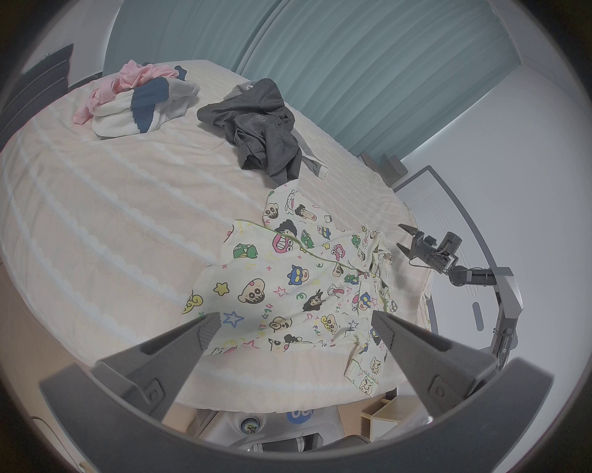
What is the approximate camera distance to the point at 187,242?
0.225 metres

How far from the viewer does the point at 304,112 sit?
3.811 ft

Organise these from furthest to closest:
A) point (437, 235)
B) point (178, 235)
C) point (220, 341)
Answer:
1. point (437, 235)
2. point (178, 235)
3. point (220, 341)

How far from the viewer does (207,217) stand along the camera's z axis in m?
0.265

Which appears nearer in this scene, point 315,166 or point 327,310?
point 327,310

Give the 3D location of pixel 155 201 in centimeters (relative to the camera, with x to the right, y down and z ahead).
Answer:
(-23.9, -6.0, 21.7)

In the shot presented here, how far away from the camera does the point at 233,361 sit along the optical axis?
0.183m

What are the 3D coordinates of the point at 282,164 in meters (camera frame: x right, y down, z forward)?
(-0.028, -0.160, 0.337)

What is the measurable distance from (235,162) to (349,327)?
484 mm

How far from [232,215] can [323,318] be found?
27.0 cm

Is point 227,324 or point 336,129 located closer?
point 227,324

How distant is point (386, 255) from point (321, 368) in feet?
1.635

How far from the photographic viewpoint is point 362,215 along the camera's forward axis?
2.165 ft

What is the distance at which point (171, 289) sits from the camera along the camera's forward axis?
0.598 feet

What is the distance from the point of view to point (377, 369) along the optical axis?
31.3 centimetres

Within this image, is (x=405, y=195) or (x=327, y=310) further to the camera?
(x=405, y=195)

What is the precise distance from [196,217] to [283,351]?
272 millimetres

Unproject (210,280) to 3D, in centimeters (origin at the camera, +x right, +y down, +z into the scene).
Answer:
(-12.9, 6.7, 22.2)

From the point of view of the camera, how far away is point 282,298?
0.267 meters

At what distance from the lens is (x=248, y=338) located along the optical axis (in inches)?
8.30

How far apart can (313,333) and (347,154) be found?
3.864ft

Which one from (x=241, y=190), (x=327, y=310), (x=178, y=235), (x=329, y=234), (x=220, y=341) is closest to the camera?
(x=220, y=341)

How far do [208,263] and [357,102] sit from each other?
157.8cm
